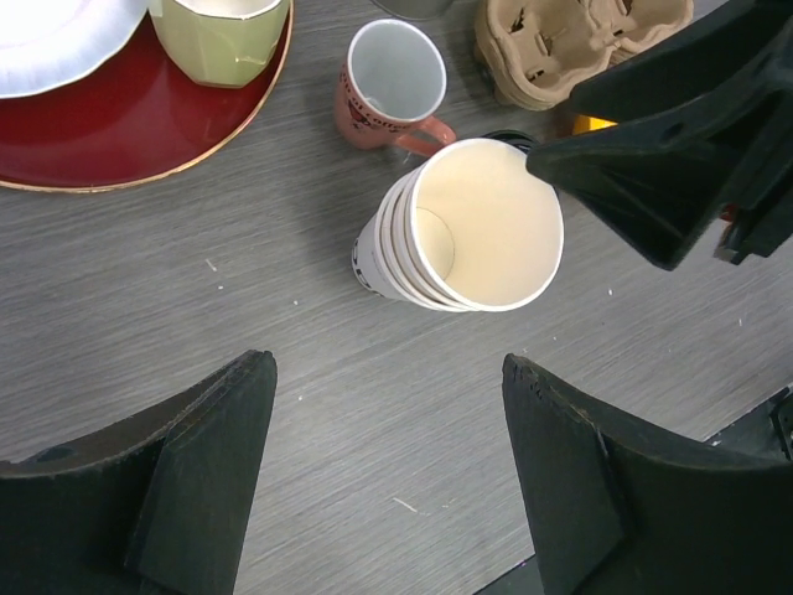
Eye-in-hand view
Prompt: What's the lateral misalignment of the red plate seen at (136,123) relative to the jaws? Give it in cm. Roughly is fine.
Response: 18 centimeters left.

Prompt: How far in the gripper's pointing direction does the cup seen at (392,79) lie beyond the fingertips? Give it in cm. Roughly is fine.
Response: 29 centimeters.

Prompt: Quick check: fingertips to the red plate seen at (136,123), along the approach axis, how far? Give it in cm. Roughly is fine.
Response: 23 centimeters.

